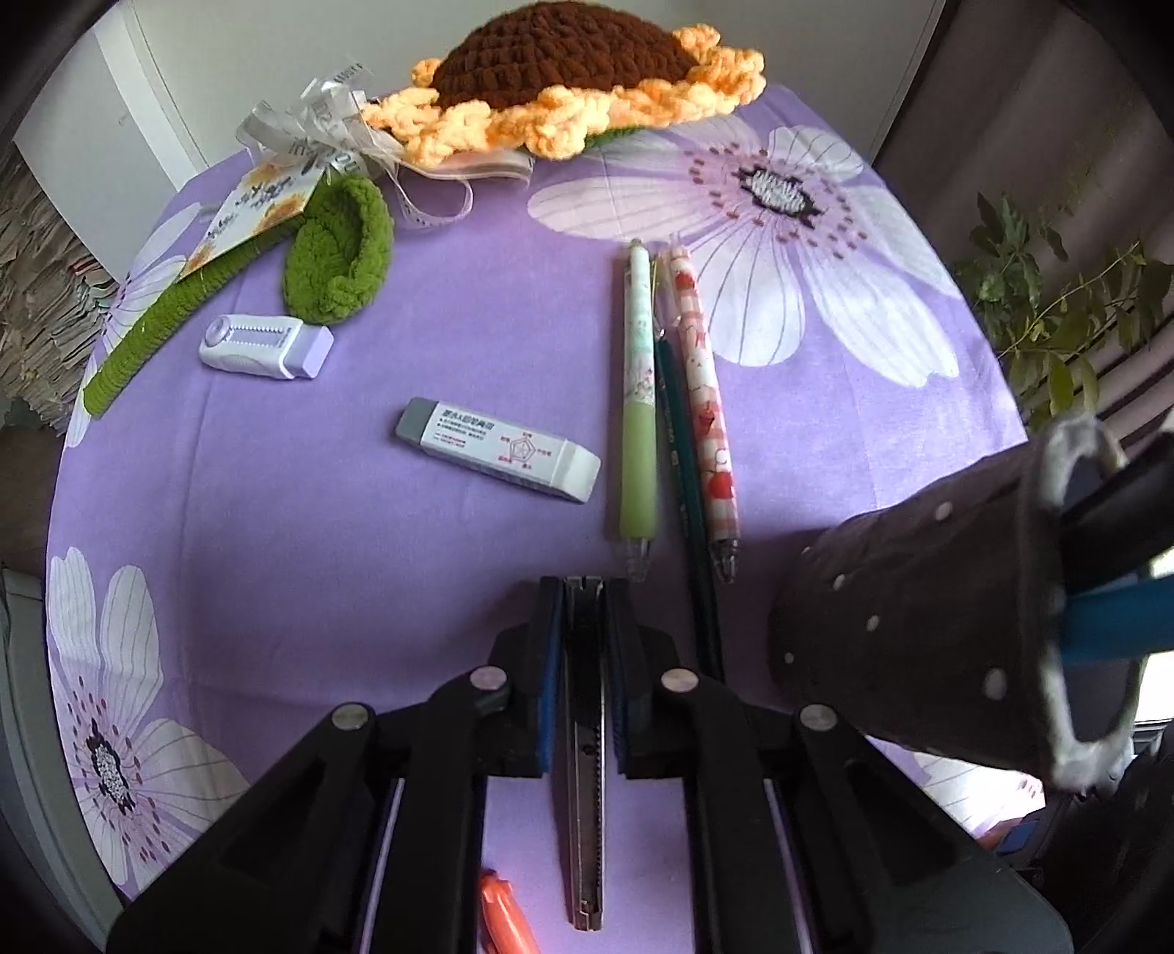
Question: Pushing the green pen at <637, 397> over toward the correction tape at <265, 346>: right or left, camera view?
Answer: left

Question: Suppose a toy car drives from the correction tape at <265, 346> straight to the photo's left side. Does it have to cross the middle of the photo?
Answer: no

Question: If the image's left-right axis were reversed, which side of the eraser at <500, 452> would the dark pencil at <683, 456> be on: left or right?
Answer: left

